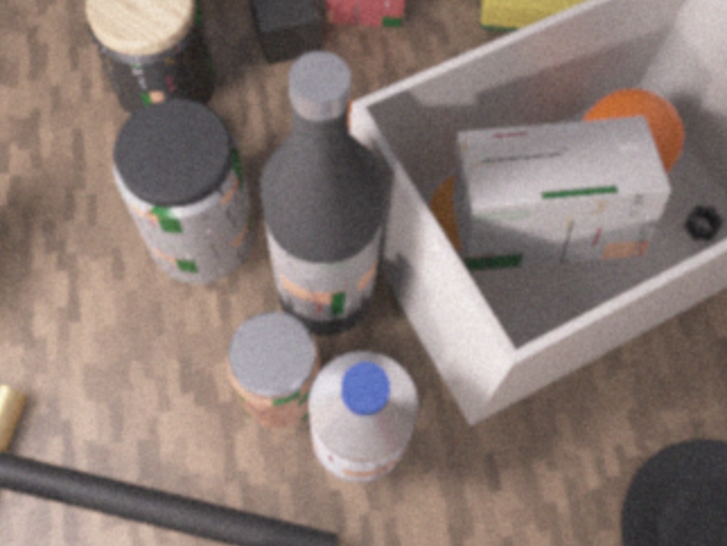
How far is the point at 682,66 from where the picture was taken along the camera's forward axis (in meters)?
0.717

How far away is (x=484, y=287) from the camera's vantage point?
70.7 centimetres

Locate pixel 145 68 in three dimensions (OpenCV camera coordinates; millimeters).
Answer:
(-169, -159, 671)

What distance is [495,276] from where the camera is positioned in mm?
711

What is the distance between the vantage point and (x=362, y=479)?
631mm

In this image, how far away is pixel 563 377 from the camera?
68.4 centimetres

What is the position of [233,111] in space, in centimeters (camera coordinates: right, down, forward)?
(-11.4, -14.3, 76.4)

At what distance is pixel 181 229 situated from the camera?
601 mm

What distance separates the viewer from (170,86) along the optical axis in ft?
2.296

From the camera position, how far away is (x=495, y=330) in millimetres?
518

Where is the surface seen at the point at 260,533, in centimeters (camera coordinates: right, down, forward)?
(-7.1, 17.9, 61.1)

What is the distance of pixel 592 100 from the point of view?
763 millimetres
